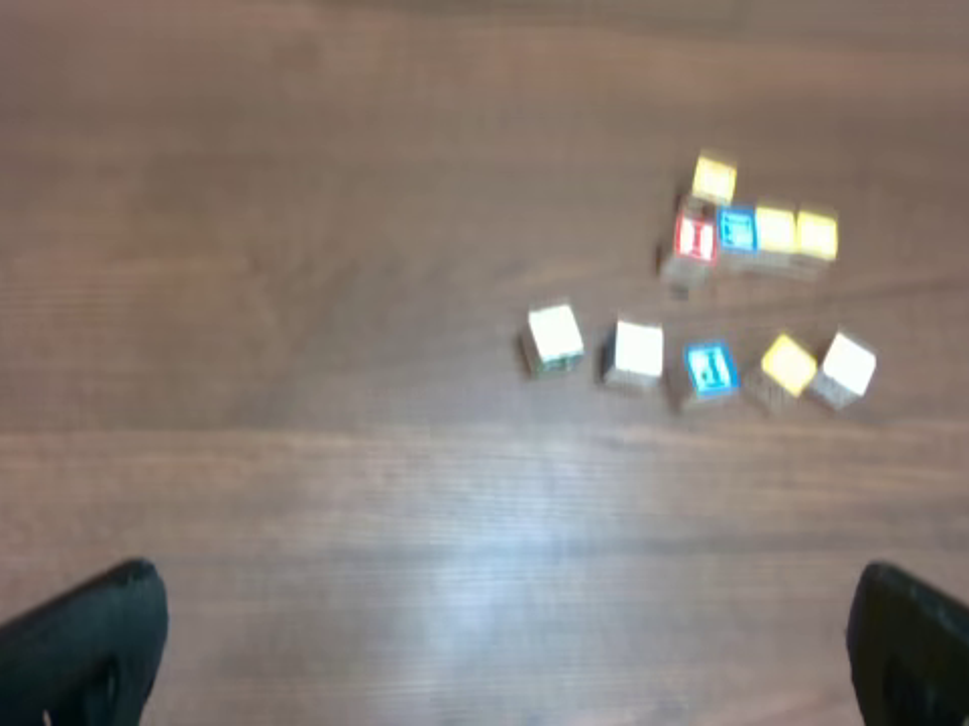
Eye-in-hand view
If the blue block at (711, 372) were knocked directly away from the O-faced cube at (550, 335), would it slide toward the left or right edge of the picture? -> right
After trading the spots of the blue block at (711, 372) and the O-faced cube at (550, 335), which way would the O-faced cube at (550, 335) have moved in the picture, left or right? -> right
